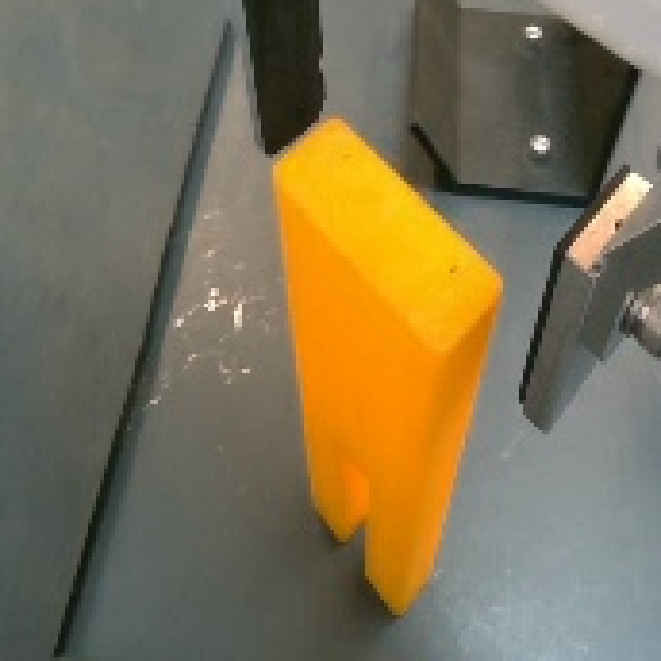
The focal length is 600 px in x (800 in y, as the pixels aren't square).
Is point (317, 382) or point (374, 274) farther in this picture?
point (317, 382)

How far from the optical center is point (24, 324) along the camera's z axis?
254 millimetres

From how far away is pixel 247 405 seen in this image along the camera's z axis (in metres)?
0.282

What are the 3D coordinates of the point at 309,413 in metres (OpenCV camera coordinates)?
(-0.007, 0.020, 0.196)

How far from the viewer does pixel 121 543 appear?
25.8 cm

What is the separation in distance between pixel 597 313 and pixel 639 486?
0.178 m

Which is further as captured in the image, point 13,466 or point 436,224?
point 13,466

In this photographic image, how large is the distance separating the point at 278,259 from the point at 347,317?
0.183 meters

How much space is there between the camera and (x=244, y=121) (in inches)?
14.27

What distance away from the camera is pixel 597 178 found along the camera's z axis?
31.0cm

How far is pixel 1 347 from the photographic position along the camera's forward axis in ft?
0.806

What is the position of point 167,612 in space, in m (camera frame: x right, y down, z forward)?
(-0.066, 0.086, 0.244)

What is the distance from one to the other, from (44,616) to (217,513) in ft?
0.229

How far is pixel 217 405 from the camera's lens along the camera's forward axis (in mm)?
283

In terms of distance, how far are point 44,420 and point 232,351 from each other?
0.084 metres

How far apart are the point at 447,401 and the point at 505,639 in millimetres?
138

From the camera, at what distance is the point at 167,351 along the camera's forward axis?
11.68 inches

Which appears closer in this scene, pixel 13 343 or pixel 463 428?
pixel 463 428

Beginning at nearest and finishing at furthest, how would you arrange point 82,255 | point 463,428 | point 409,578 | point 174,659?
1. point 463,428
2. point 409,578
3. point 174,659
4. point 82,255

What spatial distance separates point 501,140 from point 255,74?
0.222m

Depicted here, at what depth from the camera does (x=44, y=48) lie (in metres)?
0.293

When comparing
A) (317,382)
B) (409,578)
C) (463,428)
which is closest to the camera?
(463,428)

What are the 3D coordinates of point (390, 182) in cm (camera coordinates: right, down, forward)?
(1.3, -2.5, 13.3)
